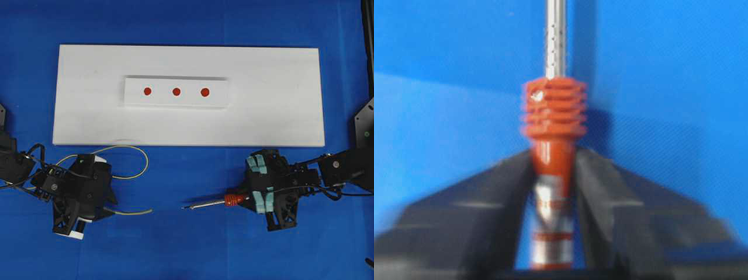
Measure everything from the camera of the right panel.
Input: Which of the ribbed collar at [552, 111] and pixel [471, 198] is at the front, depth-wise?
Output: Going with pixel [471, 198].
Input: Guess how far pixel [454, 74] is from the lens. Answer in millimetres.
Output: Maybe 153 mm.
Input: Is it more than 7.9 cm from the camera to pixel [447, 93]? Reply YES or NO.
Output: YES
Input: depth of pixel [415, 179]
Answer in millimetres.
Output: 152 mm from the camera.
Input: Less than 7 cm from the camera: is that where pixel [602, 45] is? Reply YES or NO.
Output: NO
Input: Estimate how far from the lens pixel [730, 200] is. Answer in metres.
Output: The depth is 0.136 m.
